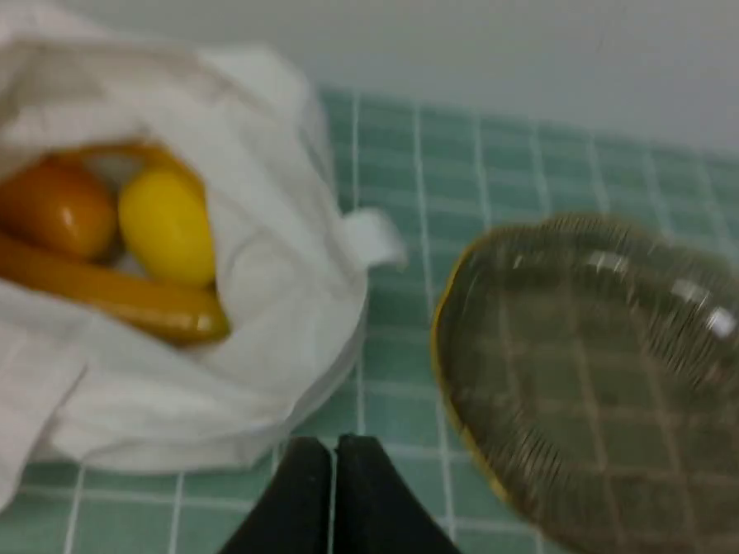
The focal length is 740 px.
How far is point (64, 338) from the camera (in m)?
0.27
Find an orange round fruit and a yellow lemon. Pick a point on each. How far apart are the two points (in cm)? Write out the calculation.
Orange round fruit: pixel (52, 206), depth ≈ 38.9 cm
Yellow lemon: pixel (167, 226), depth ≈ 38.3 cm
Gap in the image plane ≈ 6.2 cm
Depth gap = 38.9 − 38.3 = 0.6 cm
Total distance = √(gap in the image plane² + depth gap²) = √(6.2² + 0.6²) = 6.2 cm
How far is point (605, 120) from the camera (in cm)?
62.9
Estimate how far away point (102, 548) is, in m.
0.36
